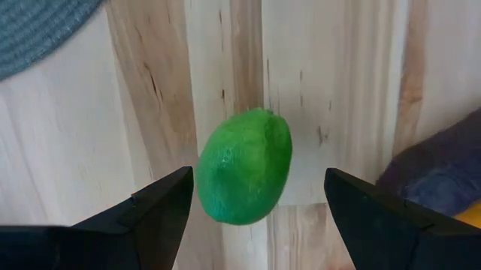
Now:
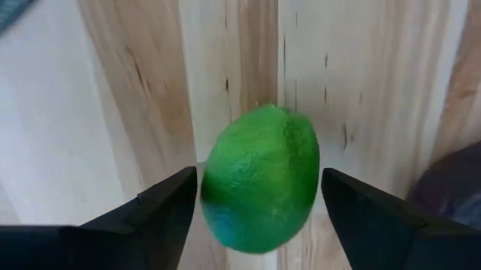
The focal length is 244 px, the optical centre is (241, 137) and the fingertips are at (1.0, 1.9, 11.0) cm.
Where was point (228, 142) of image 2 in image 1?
[221, 132]
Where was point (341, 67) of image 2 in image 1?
[314, 79]
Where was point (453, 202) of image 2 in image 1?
[406, 185]
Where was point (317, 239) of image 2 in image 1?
[302, 227]
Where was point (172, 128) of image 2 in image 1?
[178, 128]
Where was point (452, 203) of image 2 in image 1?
[406, 186]
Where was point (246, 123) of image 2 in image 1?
[238, 118]
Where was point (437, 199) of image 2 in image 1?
[395, 183]
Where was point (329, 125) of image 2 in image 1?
[307, 127]
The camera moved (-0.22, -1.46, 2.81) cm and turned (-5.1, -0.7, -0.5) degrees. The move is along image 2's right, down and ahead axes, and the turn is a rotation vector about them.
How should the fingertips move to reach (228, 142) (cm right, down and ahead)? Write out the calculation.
Same point in image 1: (221, 132)
Lens distortion: small
Corrected for the turn = (221, 132) rotated by (5.1, 0.7, 0.5) degrees = (224, 110)
Disparity in y = 110 - 142 = -32 px
Pixels from centre = 110 - 137 = -27 px
Depth = (focal length × move down - pixels from centre × move ahead) / disparity = (244 × (-1.46) - (-27) × 2.81) / (-32) = (-356.24 - (-75.87)) / (-32) = -280.37 / (-32) = 8.8 cm
Right of the camera = (x - centre x) × depth / focal length = (228 - 241) × 8.8 / 244 = -0.5 cm
Down from the camera = (y - centre y) × depth / focal length = (142 - 137) × 8.8 / 244 = 0.2 cm
From the fingertips = (right, down, depth) - fingertips = (-0.5, 0.2, 8.8) - (1.0, 1.9, 11.0) = (-1.5, -1.7, -2.2) cm
If I closed now, would that point be between the fingertips? no
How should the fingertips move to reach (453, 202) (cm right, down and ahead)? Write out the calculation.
Same point in image 1: (406, 185)
Lens distortion: small
Corrected for the turn = (406, 185) rotated by (5.1, 0.7, 0.5) degrees = (408, 165)
Disparity in x = 408 - 453 = -45 px
Pixels from centre = 408 - 241 = 167 px
Depth = (focal length × move right - pixels from centre × move ahead) / disparity = (244 × (-0.22) - 167 × 2.81) / (-45) = (-53.68 - 469.27) / (-45) = -522.95 / (-45) = 11.6 cm
Right of the camera ≈ 10.2 cm
Down from the camera ≈ 3.2 cm
From the fingertips = (right, down, depth) - fingertips = (10.2, 3.2, 11.6) - (1.0, 1.9, 11.0) = (9.2, 1.3, 0.6) cm
If I closed now, would that point be between the fingertips? no
